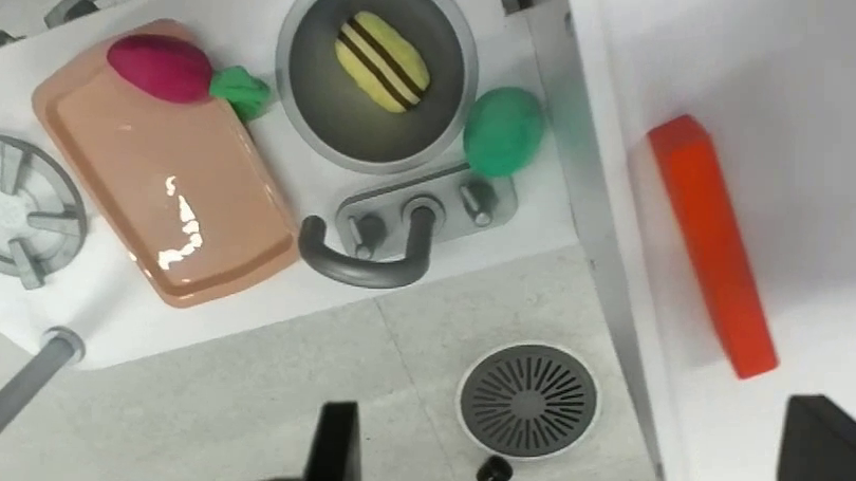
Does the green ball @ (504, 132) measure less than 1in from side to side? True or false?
false
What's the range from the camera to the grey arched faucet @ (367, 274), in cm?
53.0cm
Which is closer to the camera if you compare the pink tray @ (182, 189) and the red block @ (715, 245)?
the red block
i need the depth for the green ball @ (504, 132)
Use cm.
58.9cm
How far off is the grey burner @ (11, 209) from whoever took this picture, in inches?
27.5in
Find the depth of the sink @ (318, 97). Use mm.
646mm
